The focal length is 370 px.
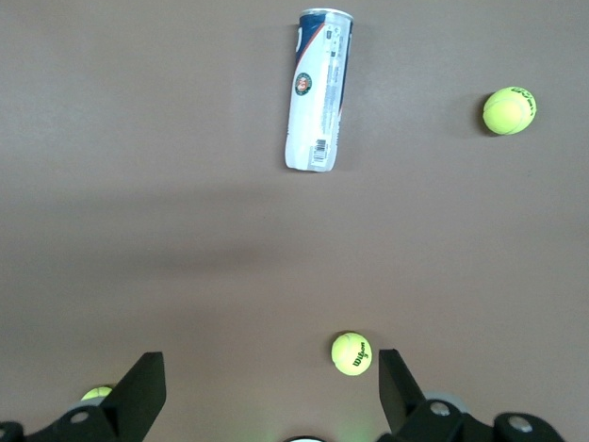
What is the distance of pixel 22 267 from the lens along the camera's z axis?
626mm

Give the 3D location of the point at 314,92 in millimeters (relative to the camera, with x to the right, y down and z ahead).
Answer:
(26, -171, 488)

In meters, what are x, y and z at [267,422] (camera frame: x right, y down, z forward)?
(-0.053, 0.387, 0.694)

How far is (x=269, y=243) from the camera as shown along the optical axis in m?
0.613

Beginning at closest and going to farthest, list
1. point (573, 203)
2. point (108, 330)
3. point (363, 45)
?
point (363, 45)
point (573, 203)
point (108, 330)

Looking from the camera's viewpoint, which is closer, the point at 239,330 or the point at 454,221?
the point at 454,221

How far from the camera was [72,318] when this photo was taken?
2.126 ft

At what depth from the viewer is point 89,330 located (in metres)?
0.653

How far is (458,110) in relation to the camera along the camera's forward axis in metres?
0.560

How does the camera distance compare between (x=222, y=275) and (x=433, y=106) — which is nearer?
(x=433, y=106)

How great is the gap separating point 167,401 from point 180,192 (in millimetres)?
403

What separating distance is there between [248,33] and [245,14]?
0.026 metres

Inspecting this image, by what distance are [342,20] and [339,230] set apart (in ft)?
1.010

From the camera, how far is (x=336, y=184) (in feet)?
1.935

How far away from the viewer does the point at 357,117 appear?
56.6cm

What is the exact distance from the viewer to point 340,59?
1.589ft

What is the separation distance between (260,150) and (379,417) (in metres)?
0.543

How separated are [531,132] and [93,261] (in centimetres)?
74.9

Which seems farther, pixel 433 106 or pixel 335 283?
pixel 335 283

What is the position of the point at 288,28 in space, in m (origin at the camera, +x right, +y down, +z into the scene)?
(-0.008, -0.285, 0.539)

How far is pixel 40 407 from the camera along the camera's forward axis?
2.266ft

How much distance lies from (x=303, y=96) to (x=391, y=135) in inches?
6.41

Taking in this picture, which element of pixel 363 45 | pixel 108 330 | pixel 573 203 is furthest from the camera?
pixel 108 330
